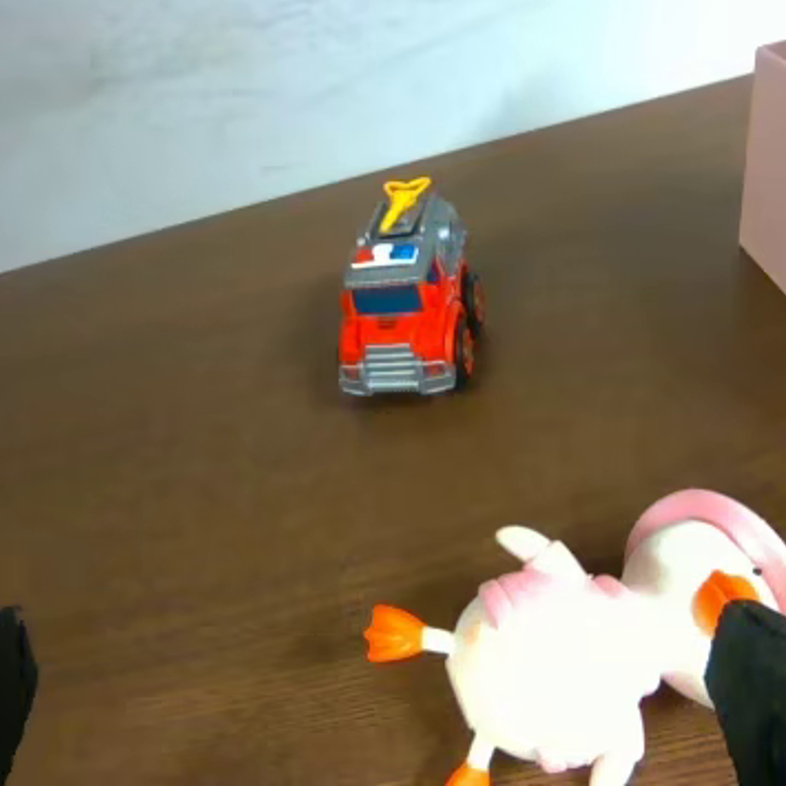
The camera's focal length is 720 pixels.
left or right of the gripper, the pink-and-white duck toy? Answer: right
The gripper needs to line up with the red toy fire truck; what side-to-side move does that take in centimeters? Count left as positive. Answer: -1.6
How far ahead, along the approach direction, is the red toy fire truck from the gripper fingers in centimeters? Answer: 23.4
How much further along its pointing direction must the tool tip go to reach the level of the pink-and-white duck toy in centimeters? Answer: 7.2
